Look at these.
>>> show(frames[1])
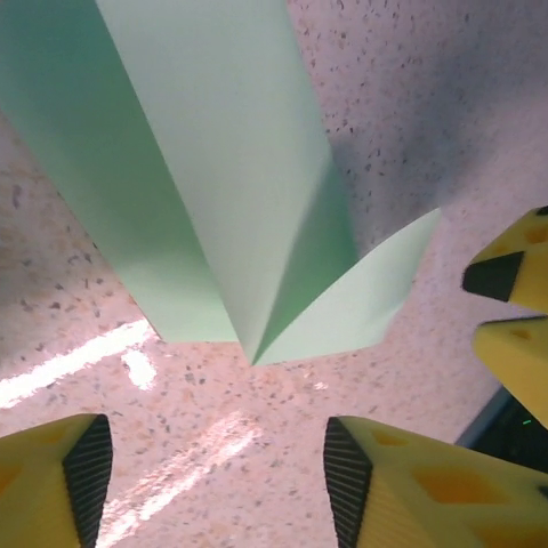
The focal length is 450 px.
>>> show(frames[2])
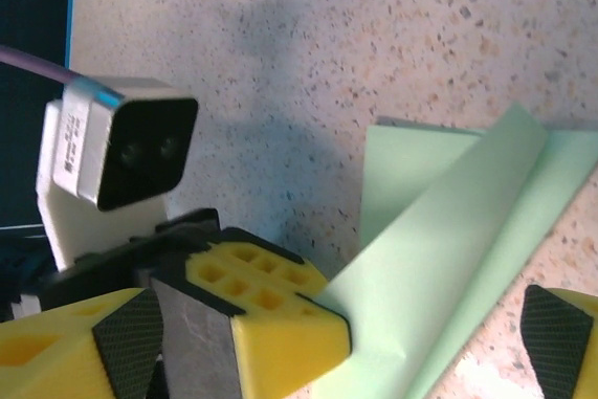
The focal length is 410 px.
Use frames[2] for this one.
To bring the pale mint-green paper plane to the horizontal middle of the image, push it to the left.
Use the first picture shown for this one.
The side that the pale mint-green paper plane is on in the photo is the left.
